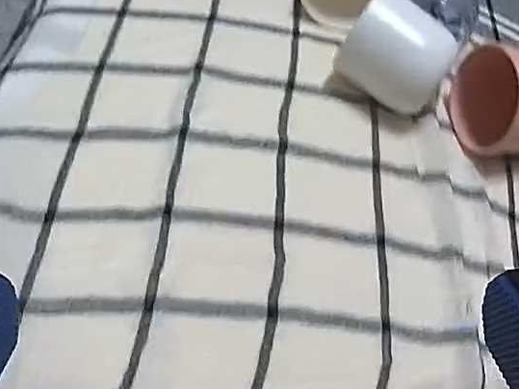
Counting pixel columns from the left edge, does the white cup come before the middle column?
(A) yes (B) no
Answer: B
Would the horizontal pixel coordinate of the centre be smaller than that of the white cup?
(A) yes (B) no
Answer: A
